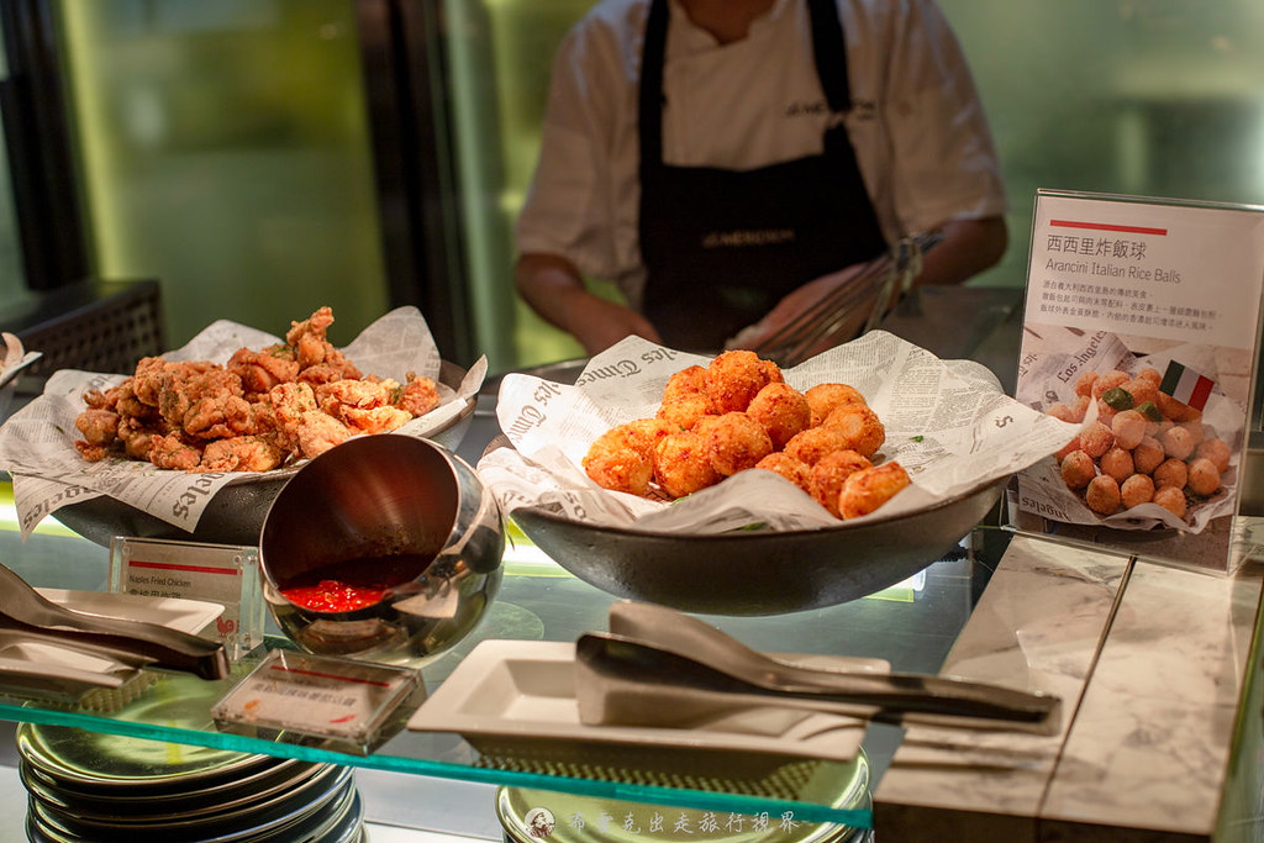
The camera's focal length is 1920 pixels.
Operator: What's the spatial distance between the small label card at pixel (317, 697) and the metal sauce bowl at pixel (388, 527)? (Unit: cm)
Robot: About 14.5 centimetres.
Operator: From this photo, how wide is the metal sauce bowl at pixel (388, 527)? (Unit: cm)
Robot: It's about 12.9 centimetres across.
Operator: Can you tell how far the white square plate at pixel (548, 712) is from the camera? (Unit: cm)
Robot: The camera is 90.1 centimetres from the white square plate at pixel (548, 712).
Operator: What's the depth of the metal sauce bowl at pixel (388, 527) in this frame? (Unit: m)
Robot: Close to 1.047 metres.
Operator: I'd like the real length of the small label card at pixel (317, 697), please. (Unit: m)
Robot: 0.098 metres.
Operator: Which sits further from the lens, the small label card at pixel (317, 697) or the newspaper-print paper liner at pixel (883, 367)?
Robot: The newspaper-print paper liner is the farther one.
